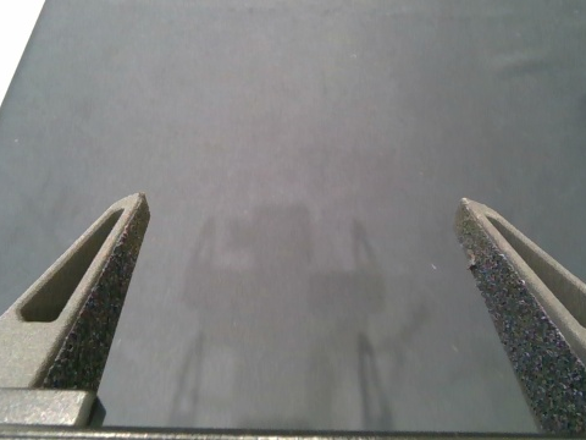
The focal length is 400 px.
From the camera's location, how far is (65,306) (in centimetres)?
8.4

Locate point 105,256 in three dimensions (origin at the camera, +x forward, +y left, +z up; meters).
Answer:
(0.091, 0.045, -0.009)

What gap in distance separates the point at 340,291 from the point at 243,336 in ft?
0.233

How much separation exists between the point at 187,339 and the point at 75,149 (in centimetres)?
18.3

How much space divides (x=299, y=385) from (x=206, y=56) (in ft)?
0.954

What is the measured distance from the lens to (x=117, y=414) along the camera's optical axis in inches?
9.15

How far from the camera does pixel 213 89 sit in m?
0.344

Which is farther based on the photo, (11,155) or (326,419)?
(11,155)

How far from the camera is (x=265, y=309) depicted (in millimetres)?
264

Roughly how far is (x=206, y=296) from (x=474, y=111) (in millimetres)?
267

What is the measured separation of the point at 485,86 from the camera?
1.170 feet

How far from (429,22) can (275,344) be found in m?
0.335

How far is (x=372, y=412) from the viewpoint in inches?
9.47

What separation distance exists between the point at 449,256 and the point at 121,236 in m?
0.243

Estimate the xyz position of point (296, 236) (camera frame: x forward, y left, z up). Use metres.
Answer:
(0.288, -0.002, -0.012)

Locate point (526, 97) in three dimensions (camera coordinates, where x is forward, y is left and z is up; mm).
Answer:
(353, -202, 106)

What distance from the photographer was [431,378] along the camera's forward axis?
25.0cm

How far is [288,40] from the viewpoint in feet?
1.224

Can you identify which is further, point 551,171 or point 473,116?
point 473,116

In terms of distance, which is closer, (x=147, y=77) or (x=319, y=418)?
(x=319, y=418)

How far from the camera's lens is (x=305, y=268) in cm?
27.7

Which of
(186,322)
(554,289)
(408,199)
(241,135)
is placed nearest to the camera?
(554,289)

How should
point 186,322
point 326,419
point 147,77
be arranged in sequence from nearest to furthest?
point 326,419
point 186,322
point 147,77
